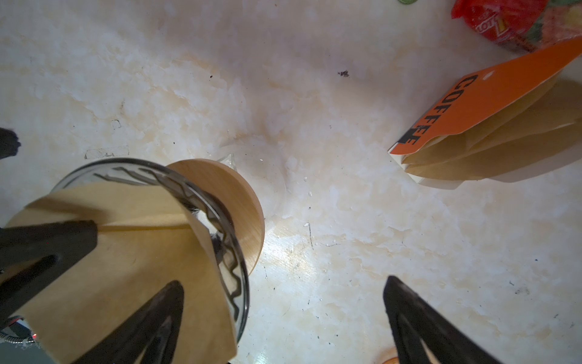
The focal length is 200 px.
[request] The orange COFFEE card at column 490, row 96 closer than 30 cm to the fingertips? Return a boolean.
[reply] true
